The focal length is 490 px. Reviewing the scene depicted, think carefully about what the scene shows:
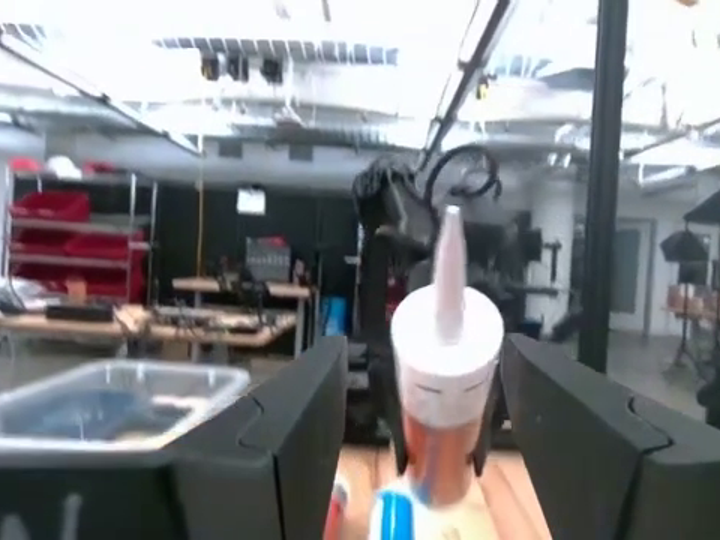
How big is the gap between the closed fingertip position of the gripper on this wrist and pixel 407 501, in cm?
43.4

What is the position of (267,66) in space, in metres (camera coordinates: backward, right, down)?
(-4.359, -0.814, -1.804)

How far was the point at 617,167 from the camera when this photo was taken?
2.403 ft

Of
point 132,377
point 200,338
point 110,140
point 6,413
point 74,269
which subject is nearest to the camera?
point 6,413

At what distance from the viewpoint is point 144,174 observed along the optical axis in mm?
5068

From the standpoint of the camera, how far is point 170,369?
59.2cm

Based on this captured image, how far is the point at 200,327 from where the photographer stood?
7.010 ft

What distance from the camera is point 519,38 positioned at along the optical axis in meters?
3.529

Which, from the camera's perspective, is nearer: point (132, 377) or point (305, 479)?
point (305, 479)

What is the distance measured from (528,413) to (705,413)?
2.996ft

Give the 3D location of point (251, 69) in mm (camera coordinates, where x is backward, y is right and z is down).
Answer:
(-4400, -968, -1791)

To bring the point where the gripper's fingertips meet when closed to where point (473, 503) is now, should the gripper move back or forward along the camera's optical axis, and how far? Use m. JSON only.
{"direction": "forward", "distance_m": 0.482}

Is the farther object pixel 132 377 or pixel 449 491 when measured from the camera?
pixel 132 377

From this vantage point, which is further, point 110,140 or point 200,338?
point 110,140

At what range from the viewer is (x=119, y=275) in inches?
181.71

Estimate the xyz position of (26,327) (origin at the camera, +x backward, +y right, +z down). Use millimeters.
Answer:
(-2071, -1387, 241)

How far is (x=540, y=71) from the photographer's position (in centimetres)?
381.5

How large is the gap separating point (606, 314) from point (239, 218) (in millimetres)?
4594

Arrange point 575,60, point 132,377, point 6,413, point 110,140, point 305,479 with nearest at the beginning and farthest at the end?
point 305,479 < point 6,413 < point 132,377 < point 575,60 < point 110,140

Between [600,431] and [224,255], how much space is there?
506.6cm

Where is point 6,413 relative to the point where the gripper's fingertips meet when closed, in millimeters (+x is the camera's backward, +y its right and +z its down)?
(-328, -326, 106)

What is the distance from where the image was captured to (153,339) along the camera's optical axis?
2022 mm

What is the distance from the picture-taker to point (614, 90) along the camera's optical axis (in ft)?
2.401

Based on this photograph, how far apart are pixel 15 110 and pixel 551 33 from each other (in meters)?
5.115

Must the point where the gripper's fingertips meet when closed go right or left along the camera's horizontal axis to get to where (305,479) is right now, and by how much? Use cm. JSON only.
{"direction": "left", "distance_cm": 2.3}

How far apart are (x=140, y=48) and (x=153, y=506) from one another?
4806 mm

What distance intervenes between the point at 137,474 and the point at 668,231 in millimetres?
5833
